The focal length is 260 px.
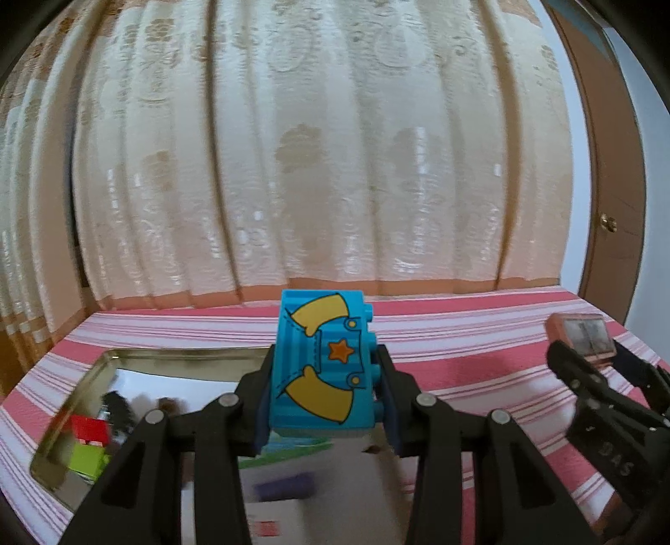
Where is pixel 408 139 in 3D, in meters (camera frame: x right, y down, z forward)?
(0.129, -0.238, 0.351)

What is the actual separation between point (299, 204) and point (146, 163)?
296 mm

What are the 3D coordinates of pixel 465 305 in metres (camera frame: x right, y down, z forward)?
(0.272, 0.037, 0.456)

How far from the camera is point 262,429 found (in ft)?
0.245

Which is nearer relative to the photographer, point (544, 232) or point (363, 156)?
point (363, 156)

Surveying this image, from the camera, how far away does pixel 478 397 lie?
23.8cm

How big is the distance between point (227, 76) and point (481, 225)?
0.510 metres

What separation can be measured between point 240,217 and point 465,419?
0.383 metres

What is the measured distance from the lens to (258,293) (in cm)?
43.3

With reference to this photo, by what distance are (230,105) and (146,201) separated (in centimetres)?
22.4

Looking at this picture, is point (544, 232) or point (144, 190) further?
point (544, 232)

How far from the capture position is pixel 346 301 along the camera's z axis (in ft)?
0.391

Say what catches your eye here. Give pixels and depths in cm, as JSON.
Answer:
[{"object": "striped cloth", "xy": [461, 356], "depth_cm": 31.6}]

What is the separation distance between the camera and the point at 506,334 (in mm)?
357

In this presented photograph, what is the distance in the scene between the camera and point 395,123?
34.3cm

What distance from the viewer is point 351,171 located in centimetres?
36.0

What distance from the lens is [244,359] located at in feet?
0.785

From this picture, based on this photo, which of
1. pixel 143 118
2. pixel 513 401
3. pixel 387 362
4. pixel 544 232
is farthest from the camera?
pixel 544 232
